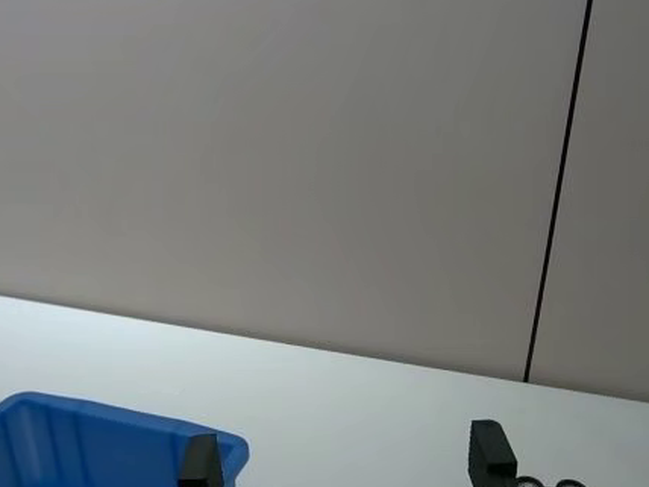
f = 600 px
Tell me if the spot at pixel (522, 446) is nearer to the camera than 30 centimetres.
Nope
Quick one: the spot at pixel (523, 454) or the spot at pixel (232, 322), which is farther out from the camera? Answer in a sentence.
That would be the spot at pixel (232, 322).
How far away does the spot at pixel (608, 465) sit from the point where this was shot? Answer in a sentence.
It's roughly 45 centimetres from the lens.
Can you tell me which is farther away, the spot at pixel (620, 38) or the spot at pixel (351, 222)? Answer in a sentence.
I'd go with the spot at pixel (351, 222).
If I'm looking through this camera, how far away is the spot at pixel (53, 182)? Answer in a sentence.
Its depth is about 67 centimetres.
